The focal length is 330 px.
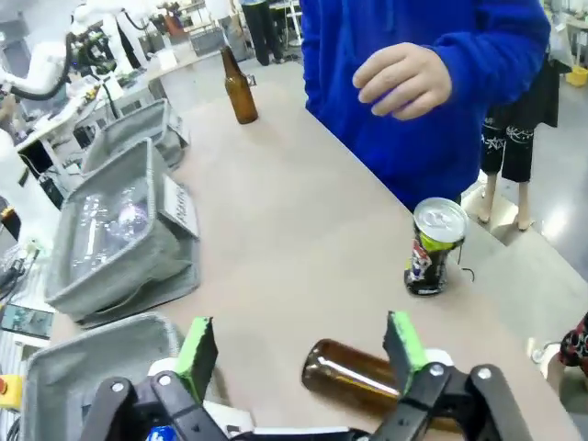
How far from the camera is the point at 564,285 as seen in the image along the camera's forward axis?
115.8 cm

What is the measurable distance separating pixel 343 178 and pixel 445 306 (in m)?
0.278

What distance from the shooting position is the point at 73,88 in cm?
233.5

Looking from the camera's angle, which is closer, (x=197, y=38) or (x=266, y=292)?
(x=266, y=292)

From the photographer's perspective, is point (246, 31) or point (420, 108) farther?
point (246, 31)

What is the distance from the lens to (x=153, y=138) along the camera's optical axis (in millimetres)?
841

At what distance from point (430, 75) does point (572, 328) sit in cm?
139.9

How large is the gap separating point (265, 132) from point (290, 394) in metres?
0.560

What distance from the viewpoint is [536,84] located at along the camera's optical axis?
948 millimetres

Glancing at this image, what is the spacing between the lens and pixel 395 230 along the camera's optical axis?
1.425 feet

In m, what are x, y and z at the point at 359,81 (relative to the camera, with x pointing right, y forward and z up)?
(0.073, 0.337, 0.165)

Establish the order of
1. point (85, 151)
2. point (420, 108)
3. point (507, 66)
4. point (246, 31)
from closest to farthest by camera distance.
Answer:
point (420, 108) < point (507, 66) < point (85, 151) < point (246, 31)

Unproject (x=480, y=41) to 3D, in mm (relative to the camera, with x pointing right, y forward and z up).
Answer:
(247, 339, 250)

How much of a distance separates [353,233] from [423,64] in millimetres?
239

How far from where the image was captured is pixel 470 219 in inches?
62.12

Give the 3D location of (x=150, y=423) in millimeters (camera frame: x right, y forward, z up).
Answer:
(-49, 92, -66)

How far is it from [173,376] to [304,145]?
1.920 ft

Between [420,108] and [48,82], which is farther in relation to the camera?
[48,82]

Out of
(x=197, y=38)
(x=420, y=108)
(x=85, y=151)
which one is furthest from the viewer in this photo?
(x=85, y=151)

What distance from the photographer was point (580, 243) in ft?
4.196

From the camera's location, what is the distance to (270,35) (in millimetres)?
3753

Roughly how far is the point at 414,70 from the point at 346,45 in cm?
29.0

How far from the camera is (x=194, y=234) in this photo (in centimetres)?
49.0
